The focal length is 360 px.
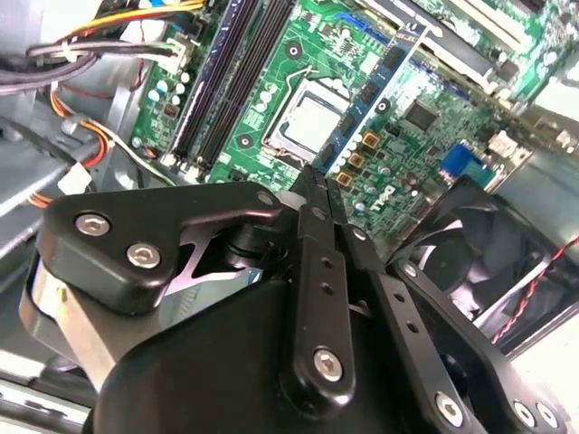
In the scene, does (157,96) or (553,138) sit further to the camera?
(157,96)

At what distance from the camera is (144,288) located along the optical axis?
0.07 metres

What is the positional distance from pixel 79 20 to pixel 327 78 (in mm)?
185

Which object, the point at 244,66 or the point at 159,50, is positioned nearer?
the point at 159,50

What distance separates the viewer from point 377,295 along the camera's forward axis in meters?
0.09

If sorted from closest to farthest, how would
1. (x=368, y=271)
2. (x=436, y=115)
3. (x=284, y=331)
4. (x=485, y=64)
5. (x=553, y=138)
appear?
(x=284, y=331), (x=368, y=271), (x=485, y=64), (x=553, y=138), (x=436, y=115)

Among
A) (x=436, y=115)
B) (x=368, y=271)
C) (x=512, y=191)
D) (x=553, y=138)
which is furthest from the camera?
(x=436, y=115)

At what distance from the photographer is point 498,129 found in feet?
0.88

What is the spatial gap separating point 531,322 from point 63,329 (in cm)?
18.5

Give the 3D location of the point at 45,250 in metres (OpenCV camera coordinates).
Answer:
(-0.048, 0.007, 0.071)

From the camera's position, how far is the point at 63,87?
274 millimetres

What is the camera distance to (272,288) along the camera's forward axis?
0.09m

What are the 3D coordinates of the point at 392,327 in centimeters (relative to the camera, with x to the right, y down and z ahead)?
(2.4, 2.6, 8.3)

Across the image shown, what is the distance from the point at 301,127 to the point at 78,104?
0.584 ft

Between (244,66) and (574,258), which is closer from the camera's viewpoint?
(574,258)

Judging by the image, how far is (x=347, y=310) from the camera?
0.266 feet

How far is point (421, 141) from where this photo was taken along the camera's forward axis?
10.85 inches

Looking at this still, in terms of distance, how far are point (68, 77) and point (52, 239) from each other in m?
0.19

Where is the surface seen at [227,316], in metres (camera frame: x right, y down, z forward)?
(-0.013, 0.021, 0.074)

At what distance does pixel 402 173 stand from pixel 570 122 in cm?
11.1

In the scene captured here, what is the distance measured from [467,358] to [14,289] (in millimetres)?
286

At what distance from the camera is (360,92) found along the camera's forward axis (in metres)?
0.18

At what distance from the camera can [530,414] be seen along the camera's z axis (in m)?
0.08
